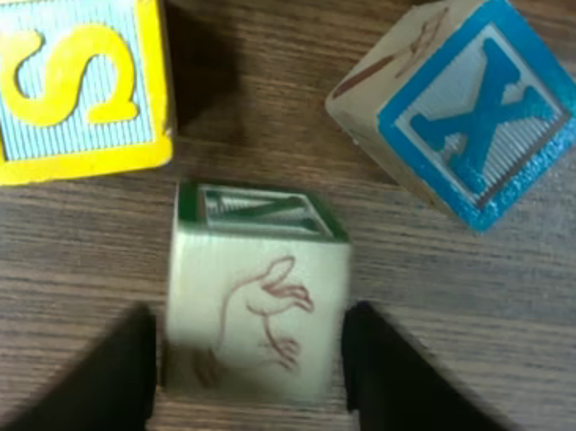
From the image, the width of the cream cube at (262, 249) is estimated at 3 centimetres.
Measured from the camera, the blue-faced cube at (461, 106) is 8 centimetres away.
The distance between the lens and the cream cube at (262, 249) is 8 centimetres.
